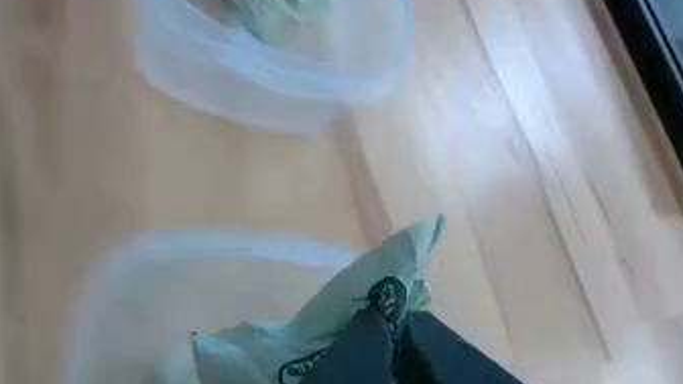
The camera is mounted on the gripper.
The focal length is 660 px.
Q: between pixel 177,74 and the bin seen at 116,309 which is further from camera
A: pixel 177,74
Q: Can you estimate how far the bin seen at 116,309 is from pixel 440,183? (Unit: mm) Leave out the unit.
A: 144
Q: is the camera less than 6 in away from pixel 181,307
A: no
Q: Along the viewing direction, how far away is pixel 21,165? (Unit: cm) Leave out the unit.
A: 19.4
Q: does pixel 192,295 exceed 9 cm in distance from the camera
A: yes
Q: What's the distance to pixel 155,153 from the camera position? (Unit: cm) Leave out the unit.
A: 21.8
